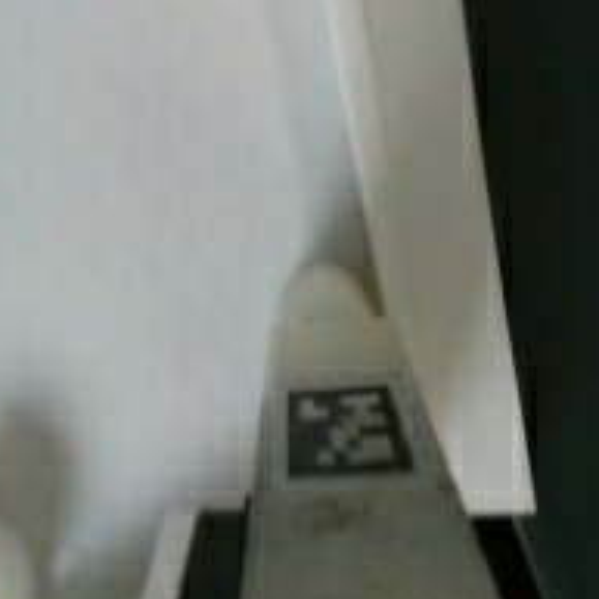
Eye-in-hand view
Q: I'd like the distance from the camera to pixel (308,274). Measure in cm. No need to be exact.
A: Approx. 14 centimeters.
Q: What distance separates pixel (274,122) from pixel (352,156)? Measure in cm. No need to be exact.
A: Approx. 2 centimeters.
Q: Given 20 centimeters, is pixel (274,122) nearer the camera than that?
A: Yes.
